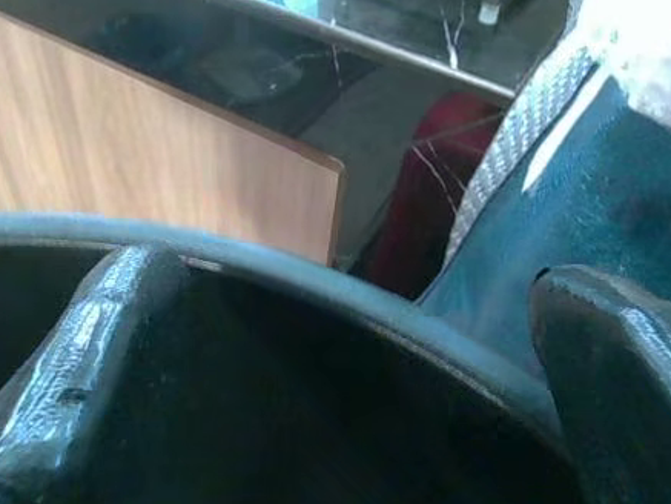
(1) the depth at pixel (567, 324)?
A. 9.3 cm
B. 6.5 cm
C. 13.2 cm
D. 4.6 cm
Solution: A. 9.3 cm
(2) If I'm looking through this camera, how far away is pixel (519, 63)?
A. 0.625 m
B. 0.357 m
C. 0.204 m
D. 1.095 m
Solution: B. 0.357 m
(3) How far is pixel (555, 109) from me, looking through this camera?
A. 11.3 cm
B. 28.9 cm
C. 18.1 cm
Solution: B. 28.9 cm
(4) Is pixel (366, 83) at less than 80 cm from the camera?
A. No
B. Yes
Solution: B. Yes
